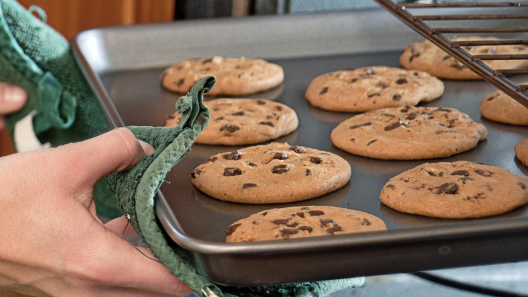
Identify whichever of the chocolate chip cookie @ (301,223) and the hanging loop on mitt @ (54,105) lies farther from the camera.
The hanging loop on mitt.

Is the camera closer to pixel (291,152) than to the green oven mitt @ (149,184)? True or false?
False.

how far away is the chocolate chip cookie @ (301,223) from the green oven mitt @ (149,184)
3.8 inches.

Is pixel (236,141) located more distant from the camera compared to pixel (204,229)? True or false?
True.

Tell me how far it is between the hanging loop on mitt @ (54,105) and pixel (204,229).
11.1 inches.

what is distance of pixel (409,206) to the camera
25.7 inches.

